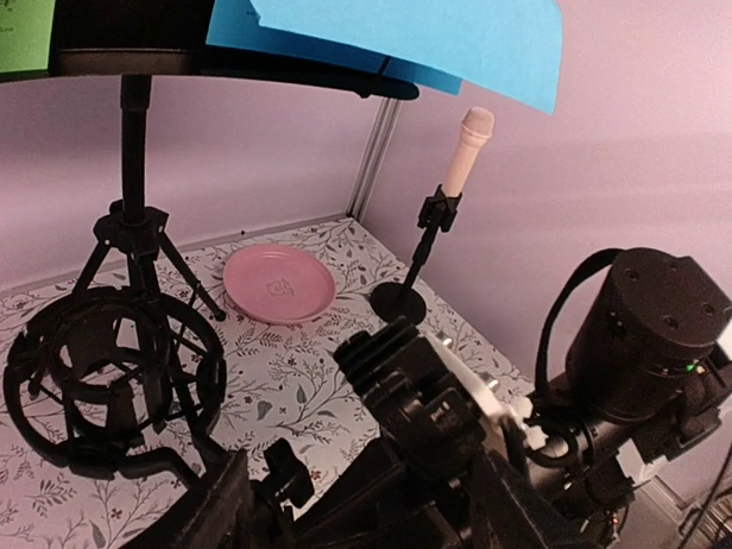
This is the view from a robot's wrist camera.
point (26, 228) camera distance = 475 mm.
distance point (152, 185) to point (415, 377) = 649 mm.
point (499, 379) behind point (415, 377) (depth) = 585 mm.
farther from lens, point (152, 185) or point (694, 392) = Point (152, 185).
